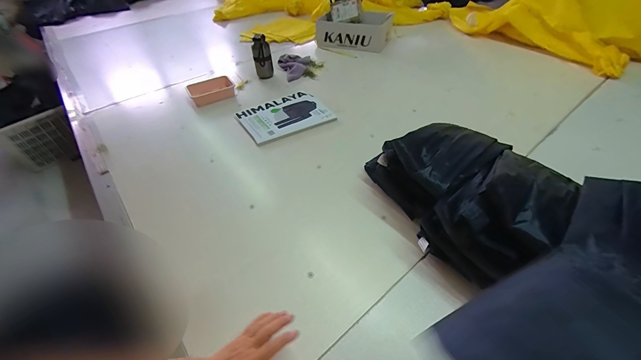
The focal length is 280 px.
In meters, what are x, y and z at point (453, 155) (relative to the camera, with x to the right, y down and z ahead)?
(0.280, -0.053, 0.588)

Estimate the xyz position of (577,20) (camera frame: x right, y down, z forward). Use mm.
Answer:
(1107, -686, 1197)

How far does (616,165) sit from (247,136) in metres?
1.06

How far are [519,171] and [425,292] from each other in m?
0.28

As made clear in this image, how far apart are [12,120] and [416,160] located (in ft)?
8.57

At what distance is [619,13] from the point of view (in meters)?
1.12

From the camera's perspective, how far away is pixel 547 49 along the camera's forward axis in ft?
4.21

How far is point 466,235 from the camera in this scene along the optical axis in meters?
0.48

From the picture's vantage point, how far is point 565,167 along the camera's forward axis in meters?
0.78

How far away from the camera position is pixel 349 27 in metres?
1.42

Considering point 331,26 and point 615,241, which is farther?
point 331,26

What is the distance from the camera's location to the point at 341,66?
1242 mm

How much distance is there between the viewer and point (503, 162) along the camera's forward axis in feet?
1.67

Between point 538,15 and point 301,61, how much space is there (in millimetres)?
1102

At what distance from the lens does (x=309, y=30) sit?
5.610 ft

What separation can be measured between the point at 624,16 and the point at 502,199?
1.35m

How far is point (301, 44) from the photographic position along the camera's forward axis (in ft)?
5.10

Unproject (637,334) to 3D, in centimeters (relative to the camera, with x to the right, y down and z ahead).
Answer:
(23.4, 11.4, 20.5)

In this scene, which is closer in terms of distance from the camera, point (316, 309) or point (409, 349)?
point (409, 349)

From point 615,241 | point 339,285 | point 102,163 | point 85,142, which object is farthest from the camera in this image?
point 85,142

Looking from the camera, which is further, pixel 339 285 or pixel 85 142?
pixel 85 142

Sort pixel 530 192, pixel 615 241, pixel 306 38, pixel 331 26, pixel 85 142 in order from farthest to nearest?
pixel 306 38 → pixel 331 26 → pixel 85 142 → pixel 530 192 → pixel 615 241

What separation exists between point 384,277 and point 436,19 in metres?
1.73
